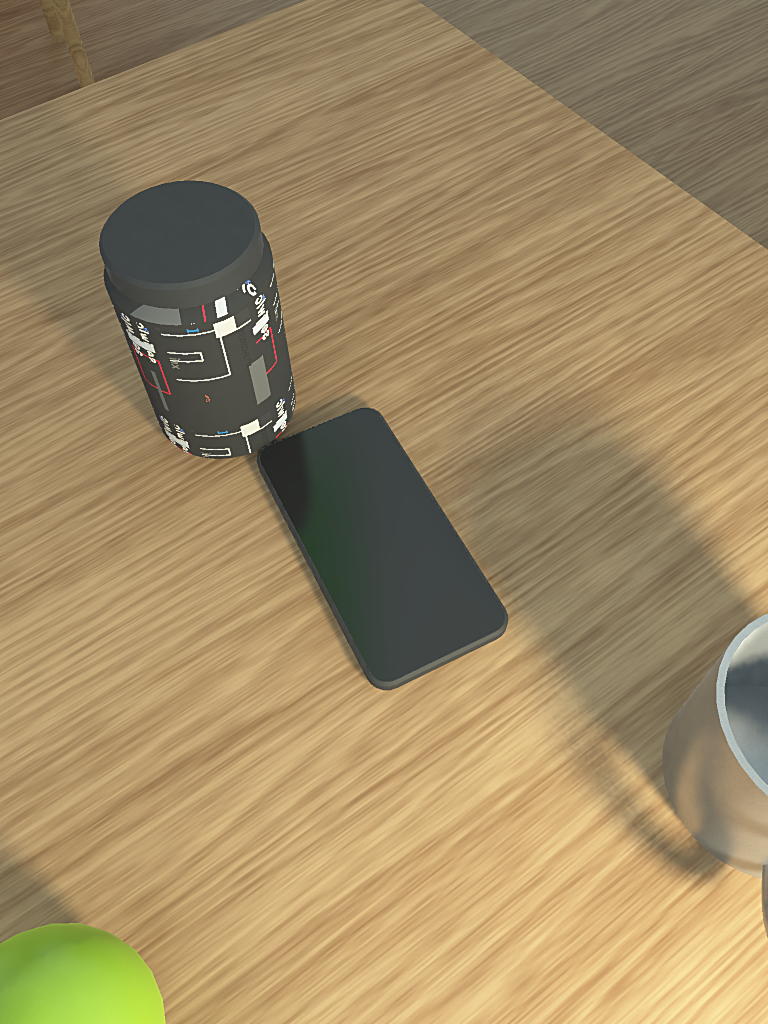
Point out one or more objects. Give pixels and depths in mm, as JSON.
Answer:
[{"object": "phone", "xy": [381, 548], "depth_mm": 447}]

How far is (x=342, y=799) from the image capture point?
1.274 feet

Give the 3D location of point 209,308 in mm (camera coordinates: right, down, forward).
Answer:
(-79, -92, 394)

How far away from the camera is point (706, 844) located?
370mm

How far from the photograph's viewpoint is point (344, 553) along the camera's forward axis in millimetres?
445

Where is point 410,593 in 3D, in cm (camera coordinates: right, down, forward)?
(1.3, 4.0, 43.3)

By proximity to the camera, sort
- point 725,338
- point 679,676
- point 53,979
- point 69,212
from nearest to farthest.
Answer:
point 53,979, point 679,676, point 725,338, point 69,212

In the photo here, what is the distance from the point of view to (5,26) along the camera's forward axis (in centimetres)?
195.7

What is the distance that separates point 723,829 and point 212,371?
301 millimetres

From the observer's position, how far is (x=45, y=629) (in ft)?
1.430

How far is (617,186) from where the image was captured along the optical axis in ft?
1.983

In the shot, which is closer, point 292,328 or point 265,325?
point 265,325

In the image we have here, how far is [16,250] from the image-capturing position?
584mm

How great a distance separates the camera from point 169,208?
1.333 ft

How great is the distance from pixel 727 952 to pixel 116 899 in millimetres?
252

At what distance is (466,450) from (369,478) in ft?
0.194

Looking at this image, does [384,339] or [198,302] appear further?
[384,339]

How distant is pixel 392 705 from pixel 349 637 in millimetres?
38
